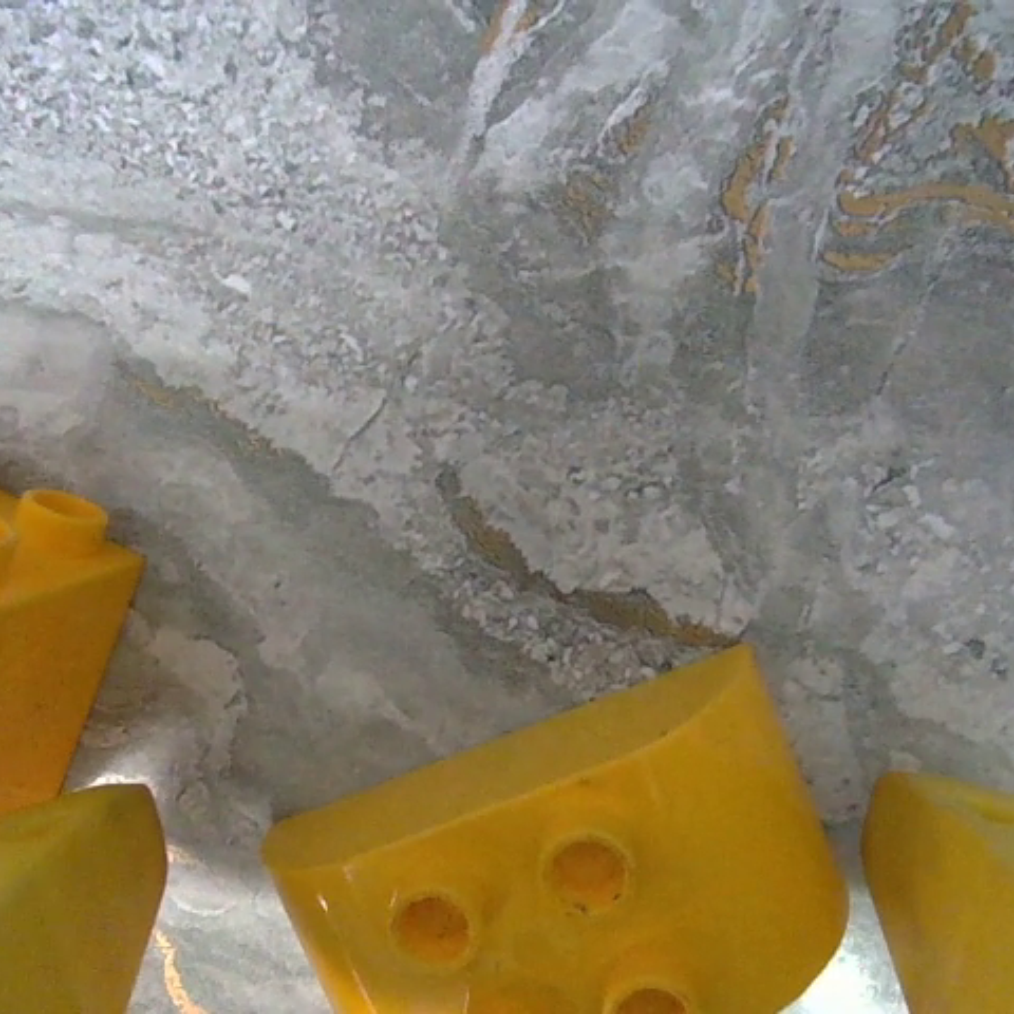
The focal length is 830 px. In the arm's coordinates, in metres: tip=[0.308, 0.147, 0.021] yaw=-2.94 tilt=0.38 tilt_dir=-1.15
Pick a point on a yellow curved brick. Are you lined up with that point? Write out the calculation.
Yellow curved brick: at (567, 856)
Where the gripper would land: (515, 820)
Gap right in the image ≈ 0.005 m
Gap up in the image ≈ 0.001 m
Image right, in the arm's axes = (cos(yaw), sin(yaw)) = (cos(-2.94), sin(-2.94)) = (-0.980, -0.200)
Image up, in the arm's axes = (-sin(yaw), cos(yaw)) = (0.200, -0.980)
Move = gap right × image right + gap up × image up = 0.005 × (-0.980, -0.200) + 0.001 × (0.200, -0.980) = (-0.005, -0.002) m
Goal = tip + move = (0.308, 0.147) + (-0.005, -0.002) = (0.303, 0.145) m
Length of the move = √((-0.005)² + (-0.002)²) = 0.005 m
Lined up (within 0.02 m)? 0.005 < 0.02, so yes
